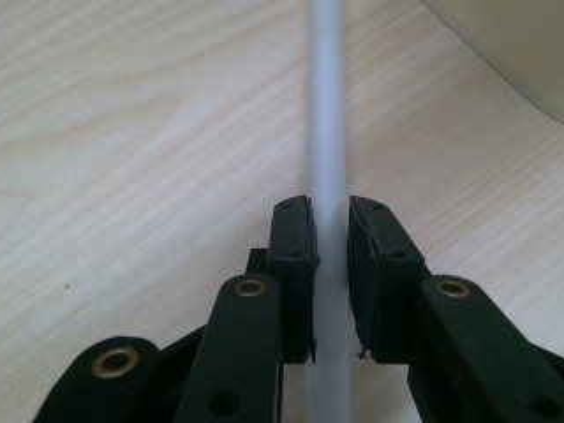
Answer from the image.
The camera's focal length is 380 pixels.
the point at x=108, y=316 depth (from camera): 10.9 centimetres
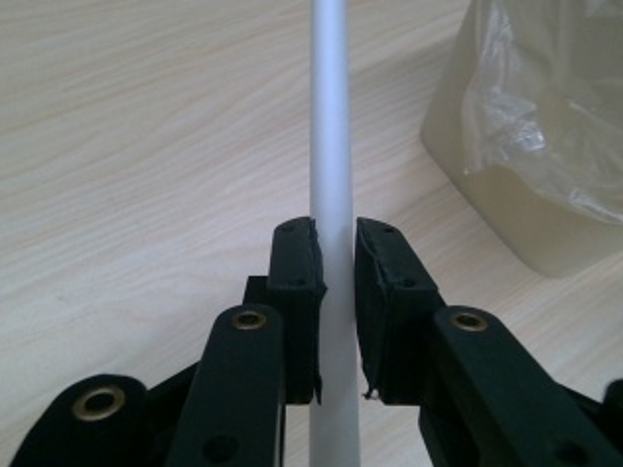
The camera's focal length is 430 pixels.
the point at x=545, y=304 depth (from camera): 24.9 centimetres
